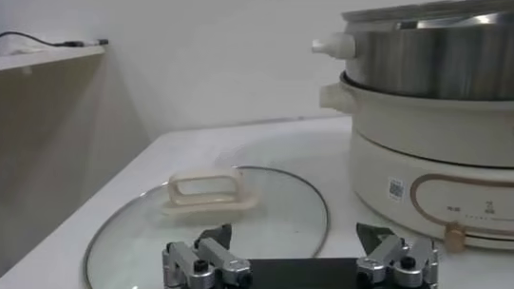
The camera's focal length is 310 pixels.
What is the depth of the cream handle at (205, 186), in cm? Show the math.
True span: about 8.7 cm
Edges: (168, 189), (241, 184)
Span in pixels = sqrt((241 - 168)^2 + (189 - 184)^2) = 73 px
Depth = focal length * true span / span in pixels = 310 * 8.7 / 73 = 36.9 cm
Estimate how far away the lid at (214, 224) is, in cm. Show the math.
True span: about 28.4 cm
Edges: (84, 265), (318, 193)
Span in pixels = sqrt((318 - 84)^2 + (265 - 193)^2) = 245 px
Depth = focal length * true span / span in pixels = 310 * 28.4 / 245 = 35.9 cm
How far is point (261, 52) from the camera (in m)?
0.679
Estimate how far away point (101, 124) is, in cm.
75.7
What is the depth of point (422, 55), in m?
0.253
